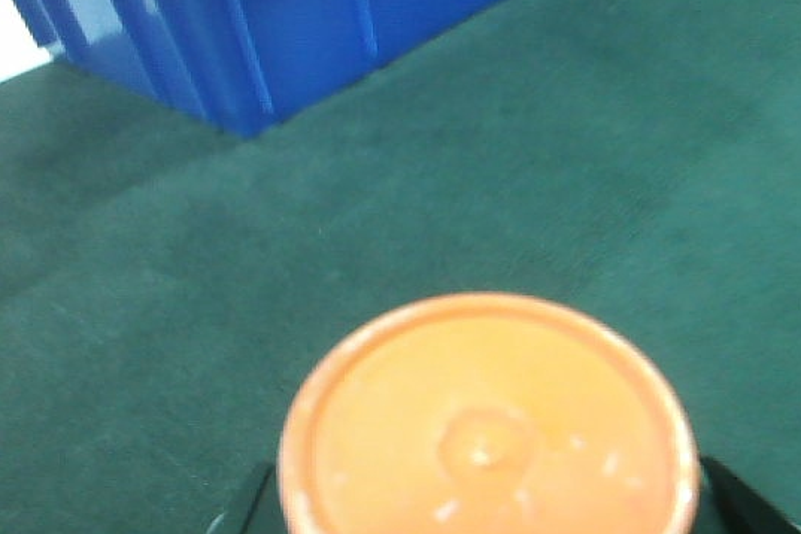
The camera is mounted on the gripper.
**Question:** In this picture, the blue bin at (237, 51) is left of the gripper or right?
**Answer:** left

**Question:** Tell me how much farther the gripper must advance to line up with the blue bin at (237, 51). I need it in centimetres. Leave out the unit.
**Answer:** 39.3

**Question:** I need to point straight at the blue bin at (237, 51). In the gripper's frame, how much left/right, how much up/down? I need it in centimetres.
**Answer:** 14.1 left and 5.6 up

